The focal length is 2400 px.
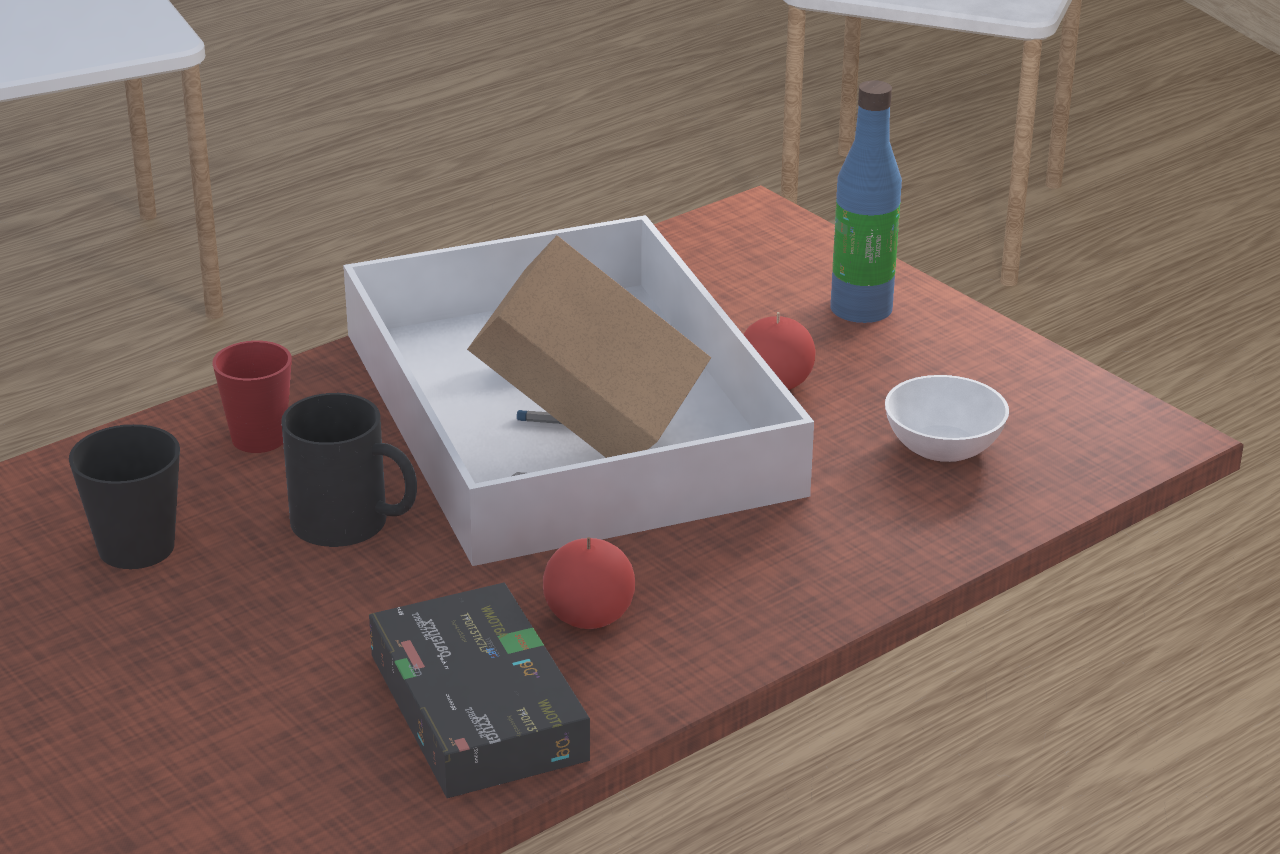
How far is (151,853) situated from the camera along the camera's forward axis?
5.459 ft

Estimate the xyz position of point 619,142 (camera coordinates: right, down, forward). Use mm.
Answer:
(-37, -520, 4393)

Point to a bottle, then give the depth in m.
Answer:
(867,214), 2.238 m

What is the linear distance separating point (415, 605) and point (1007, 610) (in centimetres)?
150.0

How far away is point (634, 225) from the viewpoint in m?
2.32

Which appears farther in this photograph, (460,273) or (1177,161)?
(1177,161)

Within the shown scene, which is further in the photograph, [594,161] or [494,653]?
[594,161]

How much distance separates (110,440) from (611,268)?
22.55 inches

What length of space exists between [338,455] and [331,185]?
236.7 cm

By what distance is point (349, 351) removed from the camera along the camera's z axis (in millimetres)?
2247

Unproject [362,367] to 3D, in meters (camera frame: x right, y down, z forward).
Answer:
(-0.257, -0.055, 2.223)

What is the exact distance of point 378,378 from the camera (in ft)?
7.14

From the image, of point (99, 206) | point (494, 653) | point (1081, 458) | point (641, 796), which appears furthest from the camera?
point (99, 206)

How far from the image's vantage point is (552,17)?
16.043 ft

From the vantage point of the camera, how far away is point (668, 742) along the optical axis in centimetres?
177.7

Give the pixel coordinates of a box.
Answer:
(589, 352)

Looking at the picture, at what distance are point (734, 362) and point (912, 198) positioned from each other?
2.13 metres

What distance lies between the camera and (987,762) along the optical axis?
2922 mm

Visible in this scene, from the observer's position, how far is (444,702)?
1.74 meters
